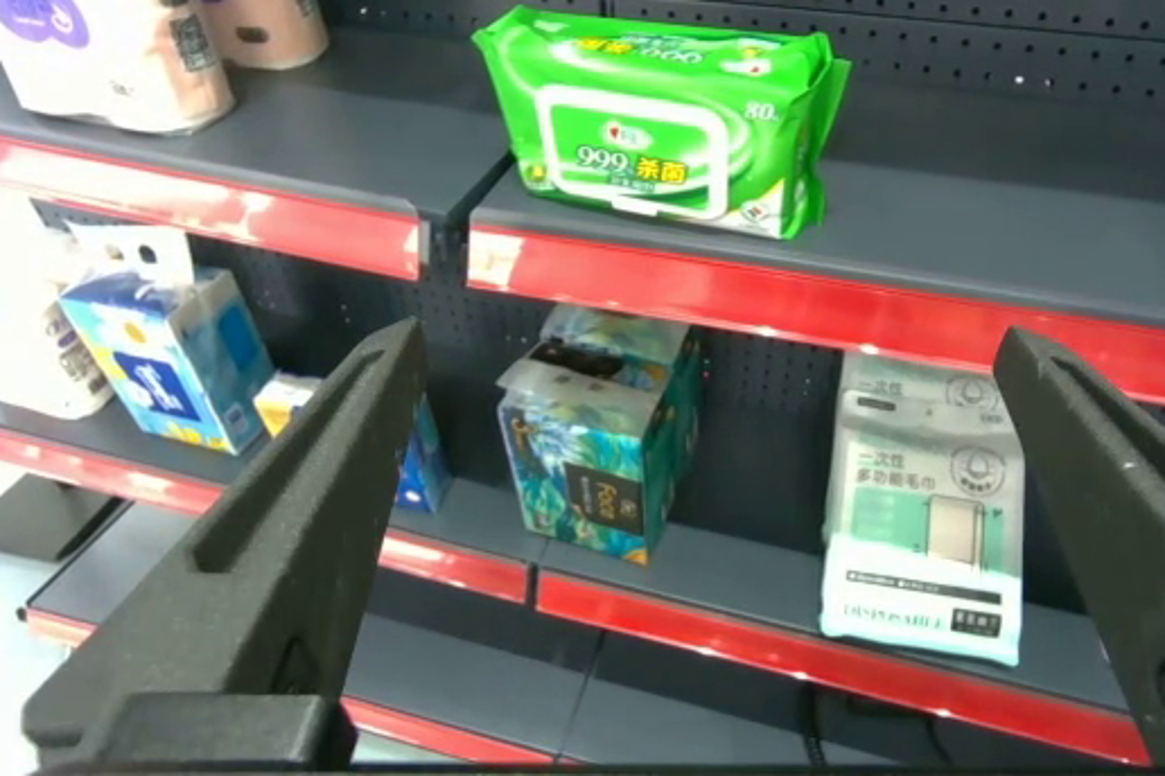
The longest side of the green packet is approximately eighteen centimetres.
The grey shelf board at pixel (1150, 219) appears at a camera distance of forty-six centimetres.
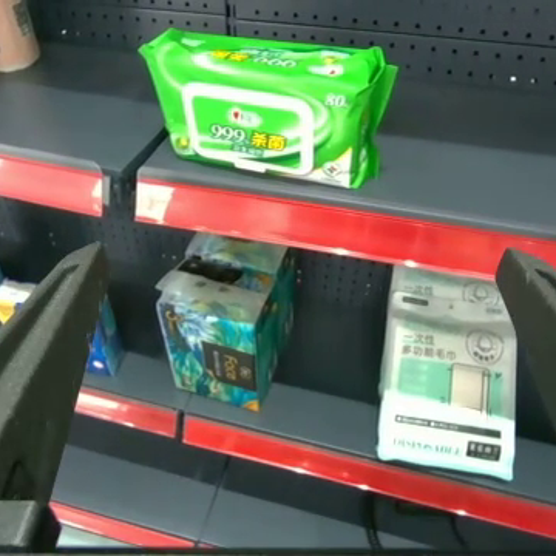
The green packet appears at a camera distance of thirty-nine centimetres.
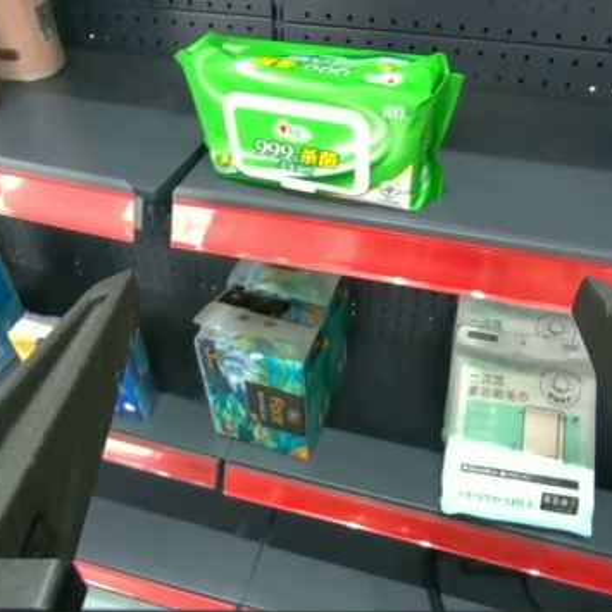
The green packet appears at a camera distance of thirty-nine centimetres.
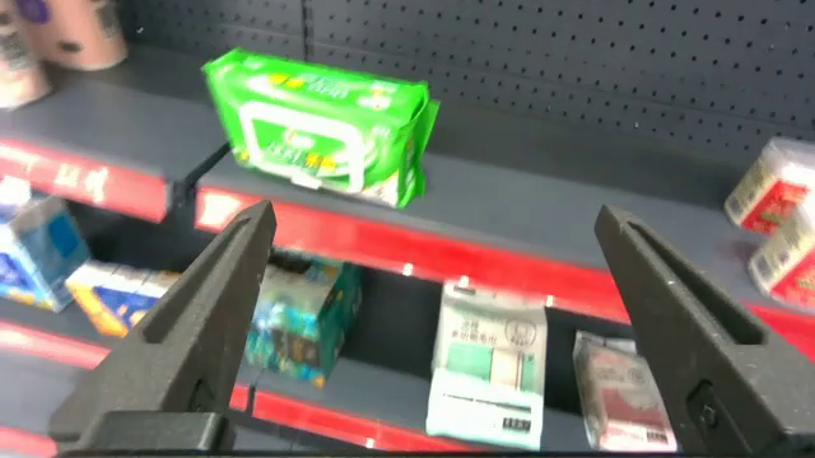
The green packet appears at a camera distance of thirty-four centimetres.
